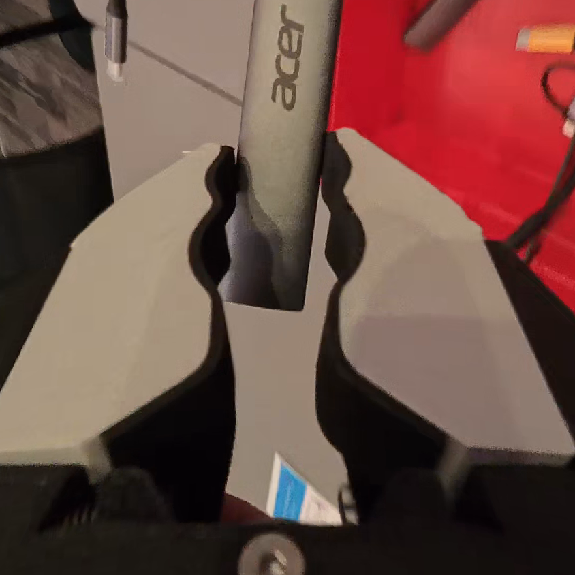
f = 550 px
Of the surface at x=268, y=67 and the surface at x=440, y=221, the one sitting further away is the surface at x=268, y=67.
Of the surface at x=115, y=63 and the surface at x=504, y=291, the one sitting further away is the surface at x=115, y=63.
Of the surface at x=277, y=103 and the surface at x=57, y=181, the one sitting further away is the surface at x=57, y=181.
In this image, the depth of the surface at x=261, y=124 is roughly 12.8 cm.
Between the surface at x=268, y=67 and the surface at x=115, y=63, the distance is 6.8 cm.
